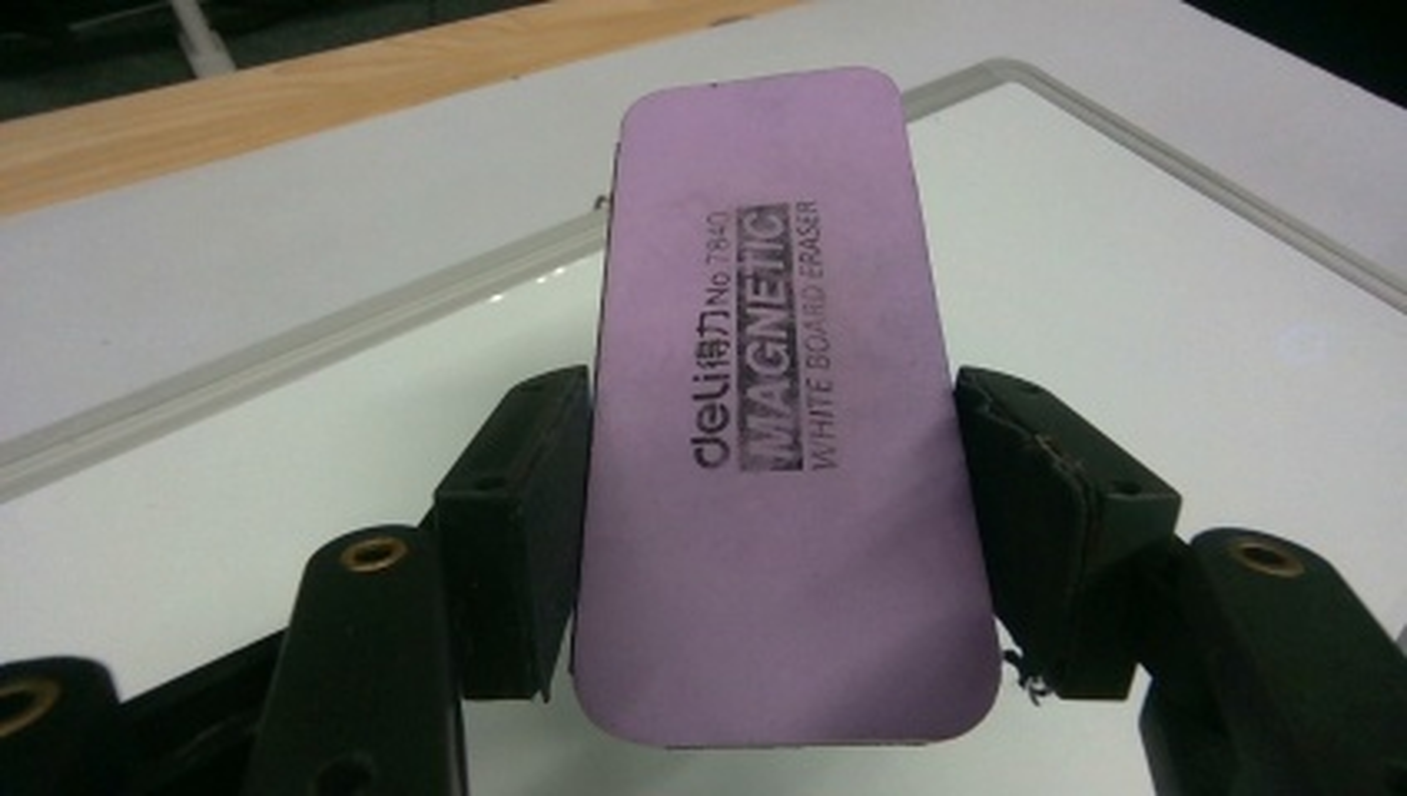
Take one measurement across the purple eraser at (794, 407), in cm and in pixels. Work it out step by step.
Real size ≈ 4.7 cm
Endpoints: (598, 407), (954, 407)
Size in the image = 954 - 598 = 356 px
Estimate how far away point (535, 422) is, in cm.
8.6
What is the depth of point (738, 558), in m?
0.089
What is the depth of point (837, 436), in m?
0.091
